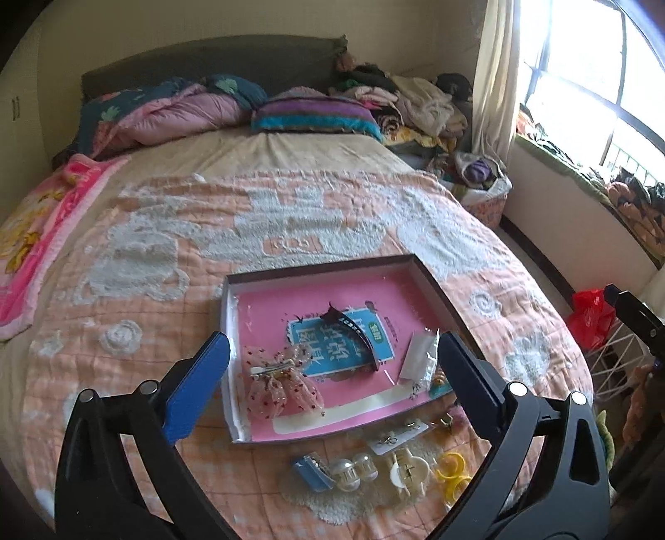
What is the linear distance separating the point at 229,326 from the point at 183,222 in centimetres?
28.8

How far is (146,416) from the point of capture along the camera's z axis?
0.049 metres

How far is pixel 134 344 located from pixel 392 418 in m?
0.346

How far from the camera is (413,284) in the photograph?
0.407m

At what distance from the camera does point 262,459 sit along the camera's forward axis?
0.652 feet

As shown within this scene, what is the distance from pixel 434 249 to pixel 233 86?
114.6cm

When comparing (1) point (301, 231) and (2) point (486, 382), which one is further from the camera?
(1) point (301, 231)

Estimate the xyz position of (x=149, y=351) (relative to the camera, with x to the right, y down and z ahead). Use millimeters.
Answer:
(-240, 114, 260)

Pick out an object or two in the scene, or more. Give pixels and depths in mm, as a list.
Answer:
- shallow box [437,287]: 364 mm
- small packet [418,357]: 292 mm
- hair clip [361,333]: 314 mm
- bed [166,249]: 398 mm
- bow clip [279,382]: 240 mm

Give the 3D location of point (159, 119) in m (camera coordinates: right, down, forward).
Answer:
(-0.775, -0.657, 0.820)

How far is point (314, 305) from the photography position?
35.7cm

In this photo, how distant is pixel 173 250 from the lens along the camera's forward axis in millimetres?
399

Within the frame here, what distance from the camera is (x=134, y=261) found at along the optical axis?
369 mm

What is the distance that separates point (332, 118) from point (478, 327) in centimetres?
105.6

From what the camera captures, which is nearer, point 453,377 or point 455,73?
point 453,377

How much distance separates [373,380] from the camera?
0.921ft

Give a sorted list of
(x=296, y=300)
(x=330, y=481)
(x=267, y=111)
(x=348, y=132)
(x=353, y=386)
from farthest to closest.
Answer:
(x=348, y=132) → (x=267, y=111) → (x=296, y=300) → (x=353, y=386) → (x=330, y=481)

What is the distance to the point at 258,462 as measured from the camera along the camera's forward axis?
195 mm
